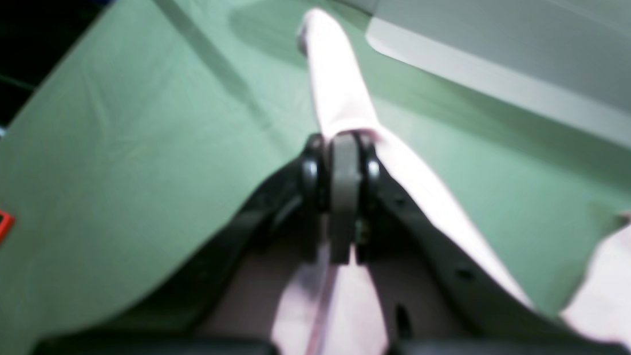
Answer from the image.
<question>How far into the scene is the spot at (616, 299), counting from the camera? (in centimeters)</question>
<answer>I'd say 29.2 centimetres.</answer>
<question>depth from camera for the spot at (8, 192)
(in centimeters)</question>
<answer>About 29.3 centimetres from the camera.</answer>
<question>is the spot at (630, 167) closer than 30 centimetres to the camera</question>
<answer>no</answer>
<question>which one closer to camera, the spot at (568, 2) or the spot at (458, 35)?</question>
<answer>The closer one is the spot at (568, 2).</answer>
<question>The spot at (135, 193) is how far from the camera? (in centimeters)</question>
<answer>Maybe 30.1 centimetres.</answer>
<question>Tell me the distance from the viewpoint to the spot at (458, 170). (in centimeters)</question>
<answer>Its depth is about 33.9 centimetres.</answer>
